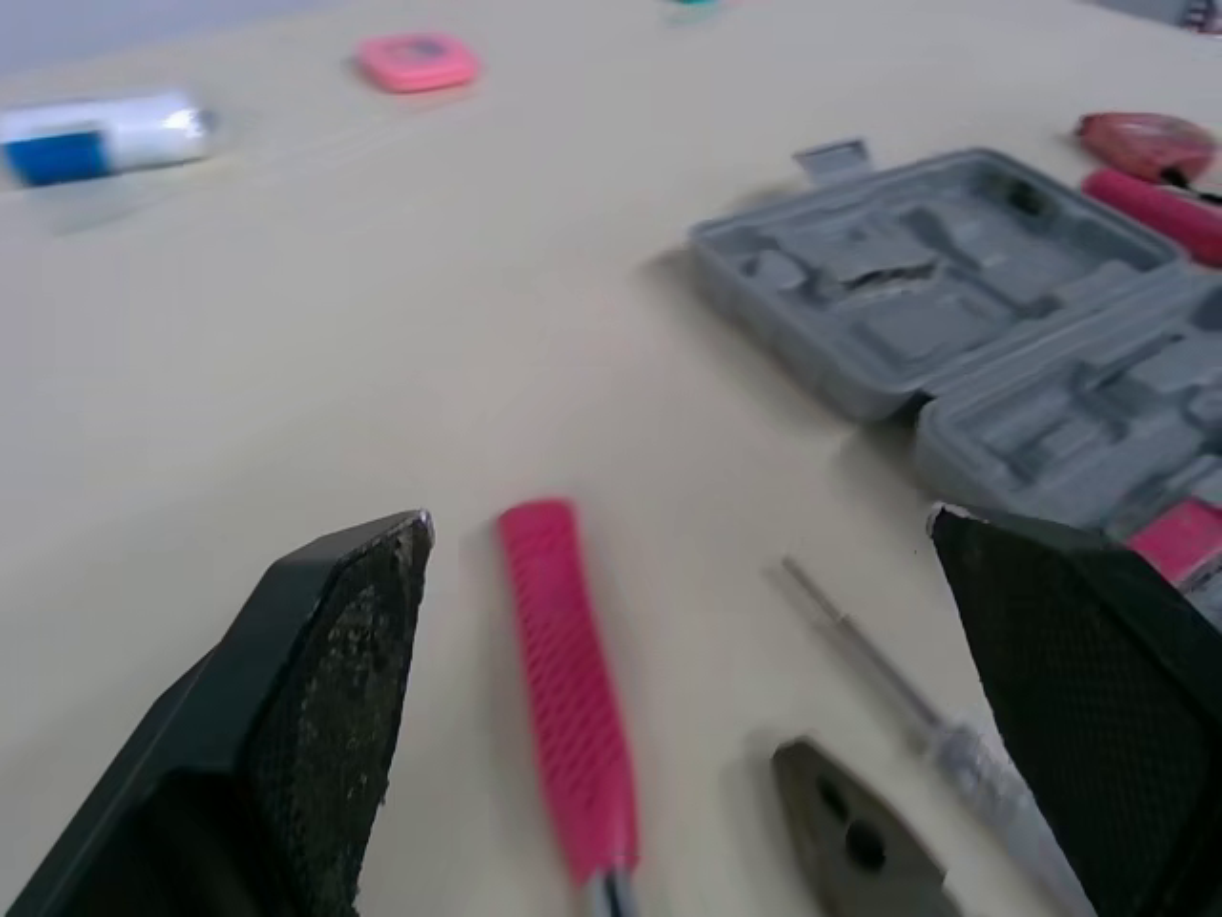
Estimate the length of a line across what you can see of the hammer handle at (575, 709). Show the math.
Real span ~ 2.1 cm
Edge pixels: (530, 718), (616, 702)
Apparent span = sqrt((616 - 530)**2 + (718 - 702)**2) = 87 px
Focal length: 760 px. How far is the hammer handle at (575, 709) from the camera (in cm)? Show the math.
Distance from the camera = focal length * real span / apparent span = 760 * 2.1 / 87 = 18.3 cm
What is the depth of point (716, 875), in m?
0.16
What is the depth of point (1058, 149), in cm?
44.1
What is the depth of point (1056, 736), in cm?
7.6
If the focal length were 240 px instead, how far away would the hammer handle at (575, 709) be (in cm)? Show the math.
Distance from the camera = focal length * real span / apparent span = 240 * 2.1 / 87 = 5.8 cm
